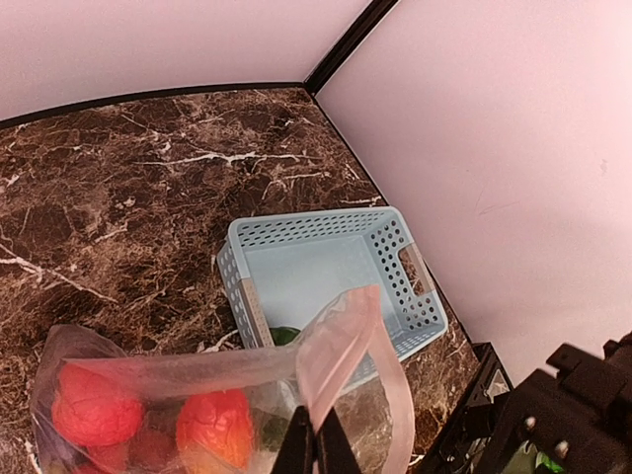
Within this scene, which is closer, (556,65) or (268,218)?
(268,218)

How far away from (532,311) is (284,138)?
1.963 ft

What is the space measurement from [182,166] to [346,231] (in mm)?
263

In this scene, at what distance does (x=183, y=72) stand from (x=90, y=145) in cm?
21.3

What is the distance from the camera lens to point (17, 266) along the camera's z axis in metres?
0.27

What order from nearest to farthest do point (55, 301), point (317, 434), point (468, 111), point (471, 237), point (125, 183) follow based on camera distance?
point (317, 434) → point (55, 301) → point (125, 183) → point (468, 111) → point (471, 237)

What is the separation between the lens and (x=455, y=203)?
0.64m

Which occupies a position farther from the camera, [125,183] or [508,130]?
[508,130]

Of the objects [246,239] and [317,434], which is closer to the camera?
[317,434]

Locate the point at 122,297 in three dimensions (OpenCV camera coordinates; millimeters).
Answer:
(-200, 64, 325)

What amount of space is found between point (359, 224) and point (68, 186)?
1.371 feet

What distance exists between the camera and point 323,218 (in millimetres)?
442

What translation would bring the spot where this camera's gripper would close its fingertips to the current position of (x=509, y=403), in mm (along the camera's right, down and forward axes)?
(86, 19, 27)

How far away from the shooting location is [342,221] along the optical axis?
48.1cm

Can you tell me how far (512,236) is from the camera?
572 millimetres

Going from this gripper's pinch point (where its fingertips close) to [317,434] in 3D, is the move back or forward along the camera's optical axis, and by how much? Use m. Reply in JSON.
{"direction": "back", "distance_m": 0.018}

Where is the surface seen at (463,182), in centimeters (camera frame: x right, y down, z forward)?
(30.4, -11.0, 60.9)

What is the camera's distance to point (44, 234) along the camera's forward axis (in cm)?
29.8

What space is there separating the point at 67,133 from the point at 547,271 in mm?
827

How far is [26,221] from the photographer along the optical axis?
0.947 ft

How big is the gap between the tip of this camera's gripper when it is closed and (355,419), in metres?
0.37

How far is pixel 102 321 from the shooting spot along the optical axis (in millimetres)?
302

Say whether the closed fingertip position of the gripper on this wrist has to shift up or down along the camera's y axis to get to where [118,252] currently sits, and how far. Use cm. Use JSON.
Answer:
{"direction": "up", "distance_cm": 3.9}

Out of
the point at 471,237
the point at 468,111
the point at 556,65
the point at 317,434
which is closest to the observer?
the point at 317,434

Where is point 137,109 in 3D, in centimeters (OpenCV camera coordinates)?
(-25.3, -19.3, 43.6)

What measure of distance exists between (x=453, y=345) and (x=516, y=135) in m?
0.41

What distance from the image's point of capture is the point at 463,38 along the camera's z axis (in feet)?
1.67
